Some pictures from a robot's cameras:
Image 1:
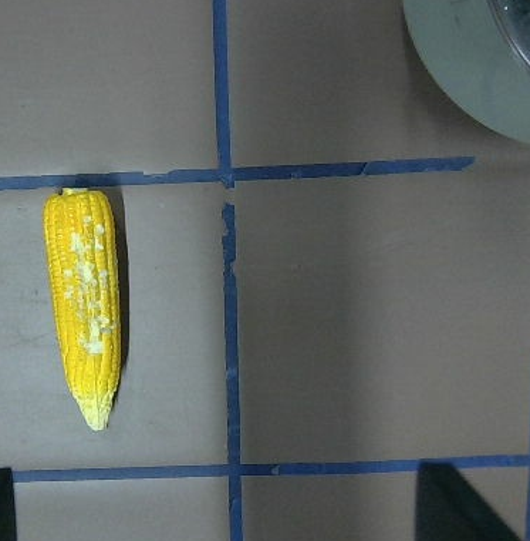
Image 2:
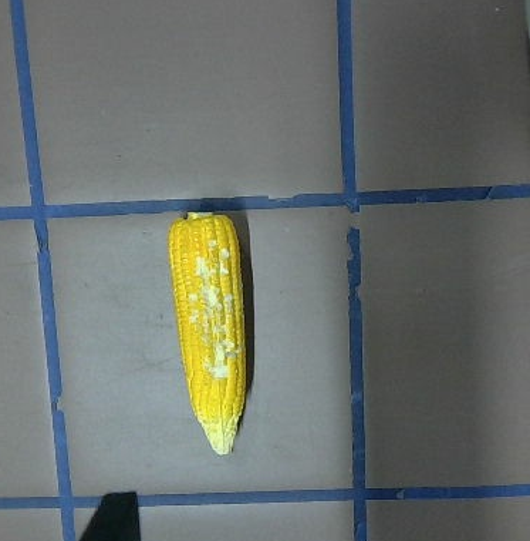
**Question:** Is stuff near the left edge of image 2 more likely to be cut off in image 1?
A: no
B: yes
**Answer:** B

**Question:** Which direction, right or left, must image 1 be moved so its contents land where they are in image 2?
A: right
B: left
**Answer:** A

